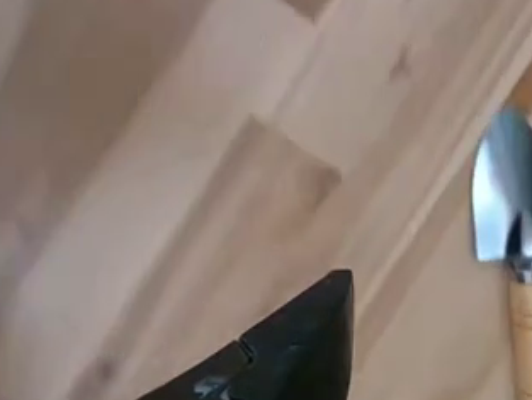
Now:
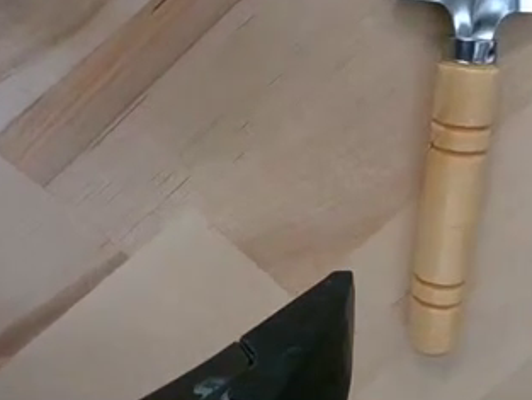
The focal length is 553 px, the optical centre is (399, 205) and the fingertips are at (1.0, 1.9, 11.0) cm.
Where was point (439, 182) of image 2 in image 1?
[523, 342]
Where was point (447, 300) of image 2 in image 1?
out of view
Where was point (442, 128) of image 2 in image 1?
[520, 316]
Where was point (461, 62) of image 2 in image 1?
[521, 283]
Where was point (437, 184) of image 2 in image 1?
[523, 343]
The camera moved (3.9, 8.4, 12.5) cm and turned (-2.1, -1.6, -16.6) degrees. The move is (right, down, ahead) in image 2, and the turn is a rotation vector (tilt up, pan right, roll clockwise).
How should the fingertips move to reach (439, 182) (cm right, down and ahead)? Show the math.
Match in image 1: (523, 342)
Lens distortion: small
Corrected for the turn = (523, 342) rotated by (2.1, 1.6, 16.6) degrees = (496, 353)
Parallax in y = 353 - 182 = 171 px
Pixels from centre = 353 - 205 = 148 px
Depth = (focal length · move down - pixels from centre · move ahead) / parallax = (553 · 8.4 - 148 · 12.5) / 171 = (4645.2 - 1850) / 171 = 2795.2 / 171 = 16.3 cm
Right of the camera = (x - centre x) · depth / focal length = (439 - 399) · 16.3 / 553 = 1.2 cm
Down from the camera = (y - centre y) · depth / focal length = (182 - 205) · 16.3 / 553 = -0.7 cm
Offset = (right, down, depth) - fingertips = (1.2, -0.7, 16.3) - (1.0, 1.9, 11.0) = (0.2, -2.6, 5.3) cm
Between the fingers? no
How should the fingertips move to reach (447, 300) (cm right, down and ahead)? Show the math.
Match in image 1: out of view, so can't triangulate
Estimated depth ≈ 17.8 cm
Right of the camera = (x - centre x) · depth / focal length = (447 - 399) · 17.8 / 553 = 1.5 cm
Down from the camera = (y - centre y) · depth / focal length = (300 - 205) · 17.8 / 553 = 3.1 cm
Offset = (right, down, depth) - fingertips = (1.5, 3.1, 17.8) - (1.0, 1.9, 11.0) = (0.5, 1.2, 6.8) cm
Between the fingers? no
